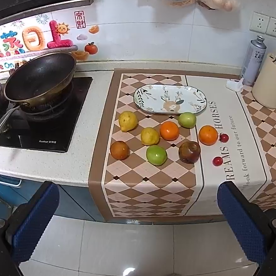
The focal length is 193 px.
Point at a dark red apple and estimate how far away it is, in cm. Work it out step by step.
Location: (190, 152)
Edge pixels: (178, 152), (200, 152)
Size in pixels = 200 - 178 = 22 px
Real size: about 6.4 cm
Depth = focal length * real size / size in pixels = 193 * 6.4 / 22 = 56.1 cm
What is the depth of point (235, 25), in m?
0.67
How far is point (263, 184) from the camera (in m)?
0.51
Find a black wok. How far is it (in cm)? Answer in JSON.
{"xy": [40, 79], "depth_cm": 73.4}
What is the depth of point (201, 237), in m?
1.04
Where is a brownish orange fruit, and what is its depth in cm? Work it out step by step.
Location: (119, 150)
Edge pixels: (119, 140), (119, 160)
Size in pixels = 160 - 140 = 20 px
Real size: about 5.7 cm
Depth = focal length * real size / size in pixels = 193 * 5.7 / 20 = 55.0 cm
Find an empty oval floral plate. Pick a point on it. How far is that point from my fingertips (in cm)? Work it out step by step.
Where the fingertips would meet: pixel (137, 176), depth: about 13.1 cm
Empty oval floral plate: pixel (170, 99), depth: about 72.8 cm
Forward = object depth - fingertip depth = 72.8 - 13.1 = 59.7 cm
Right of the fingertips: about 12.6 cm
Down from the fingertips: about -13.9 cm
Total distance = sqrt(forward^2 + right^2 + down^2) = sqrt(59.7^2 + 12.6^2 + (-13.9)^2) = 62.6 cm
